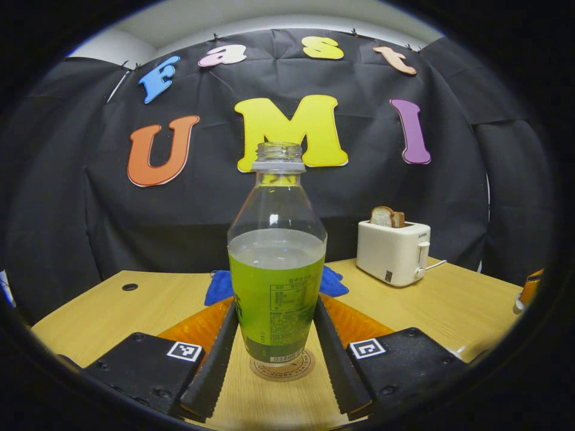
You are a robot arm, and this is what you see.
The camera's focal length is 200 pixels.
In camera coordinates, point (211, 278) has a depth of 47.5 centimetres.
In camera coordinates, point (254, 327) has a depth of 10.2 centimetres.
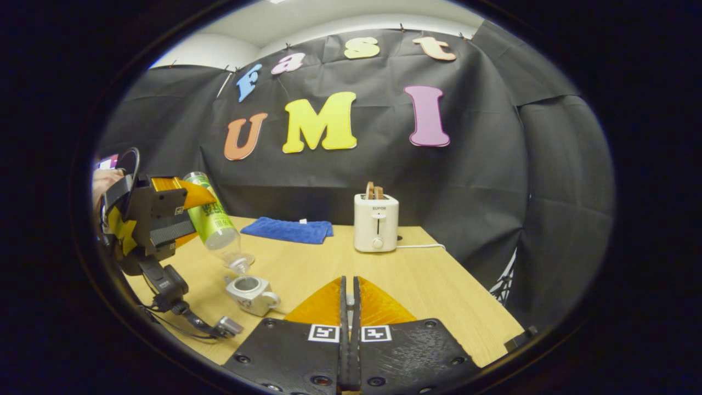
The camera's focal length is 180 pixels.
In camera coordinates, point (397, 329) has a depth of 6.6 centimetres.
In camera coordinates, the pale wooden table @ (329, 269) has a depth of 41.8 centimetres.
